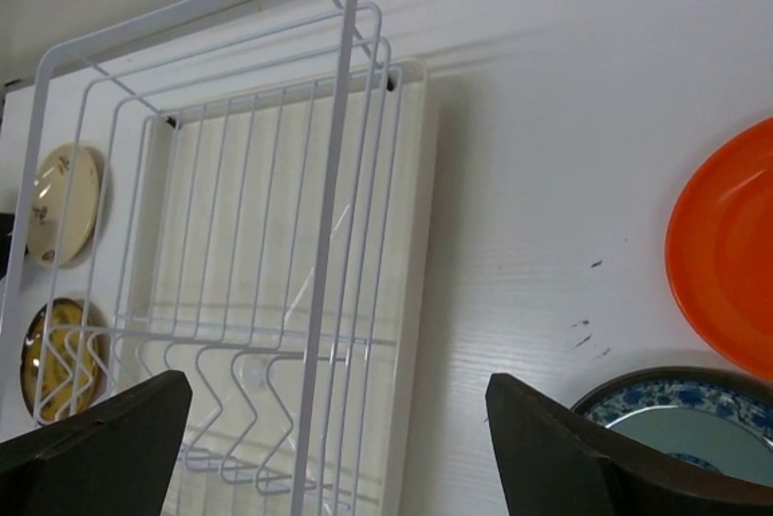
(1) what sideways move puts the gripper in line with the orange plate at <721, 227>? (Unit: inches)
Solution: 8.2 inches right.
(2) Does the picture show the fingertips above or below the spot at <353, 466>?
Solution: In the picture, the fingertips are above the spot at <353, 466>.
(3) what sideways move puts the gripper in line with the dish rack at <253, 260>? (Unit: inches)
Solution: 3.3 inches left.
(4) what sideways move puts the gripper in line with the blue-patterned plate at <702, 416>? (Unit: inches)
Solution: 7.8 inches right.
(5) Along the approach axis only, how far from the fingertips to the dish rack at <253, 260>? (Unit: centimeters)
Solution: About 24.6 centimeters.
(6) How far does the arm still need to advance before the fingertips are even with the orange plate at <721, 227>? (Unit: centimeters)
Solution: I'd say 14.5 centimeters.
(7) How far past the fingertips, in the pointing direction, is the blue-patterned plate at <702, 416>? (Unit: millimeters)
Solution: That'd be 65 millimeters.
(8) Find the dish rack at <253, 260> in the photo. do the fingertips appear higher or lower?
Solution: The fingertips are lower in the photo.
